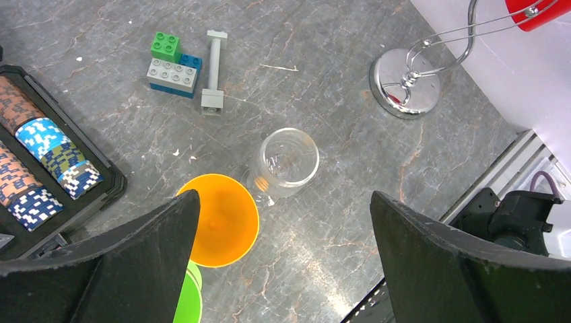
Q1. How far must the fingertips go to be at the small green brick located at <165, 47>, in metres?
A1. 0.360 metres, roughly.

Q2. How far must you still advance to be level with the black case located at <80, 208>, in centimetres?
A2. Close to 9.5 centimetres.

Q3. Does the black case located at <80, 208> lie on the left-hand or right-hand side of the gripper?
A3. Left.

